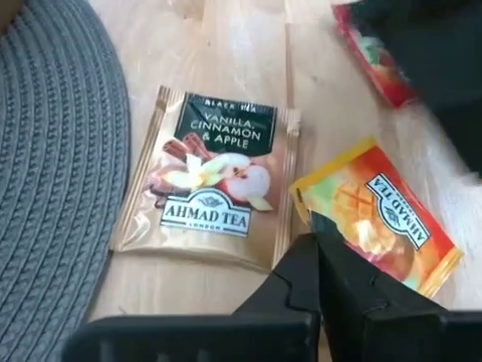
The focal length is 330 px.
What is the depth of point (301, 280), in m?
0.071
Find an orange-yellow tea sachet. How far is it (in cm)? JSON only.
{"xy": [355, 201], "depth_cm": 12.8}
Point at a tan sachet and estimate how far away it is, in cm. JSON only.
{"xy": [206, 207], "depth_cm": 12.6}
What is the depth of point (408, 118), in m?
0.165
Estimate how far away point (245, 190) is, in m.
0.132
